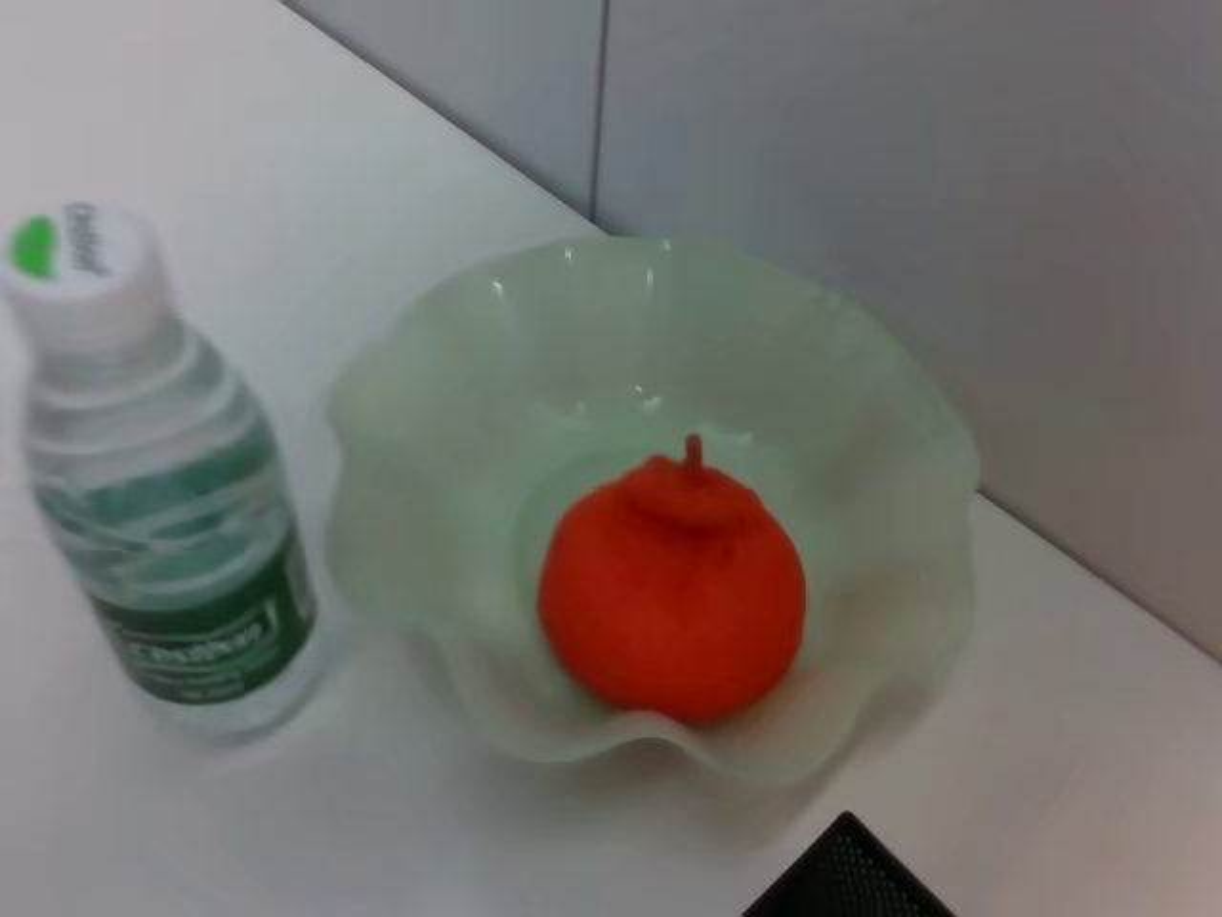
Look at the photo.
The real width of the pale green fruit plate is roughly 0.204 metres.
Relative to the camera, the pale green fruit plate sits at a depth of 0.448 metres.
